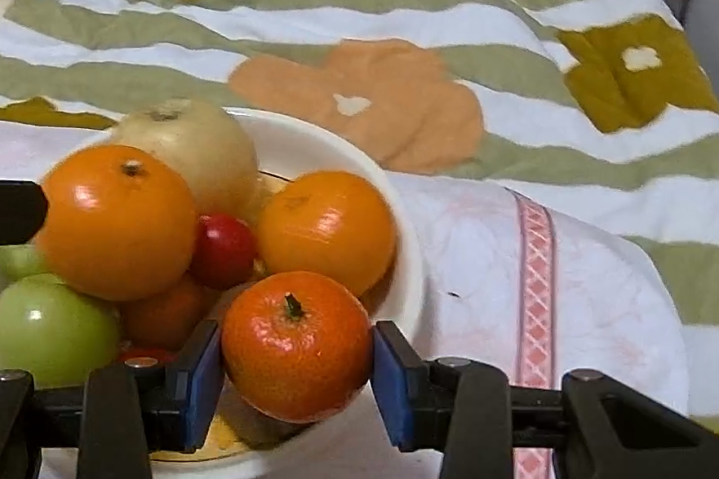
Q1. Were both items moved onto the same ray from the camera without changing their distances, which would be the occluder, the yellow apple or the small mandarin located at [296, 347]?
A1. The small mandarin

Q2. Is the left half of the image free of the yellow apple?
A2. No

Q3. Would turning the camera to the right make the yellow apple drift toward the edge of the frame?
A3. Yes

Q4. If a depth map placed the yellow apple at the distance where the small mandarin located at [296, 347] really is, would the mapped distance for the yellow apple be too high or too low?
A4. Too low

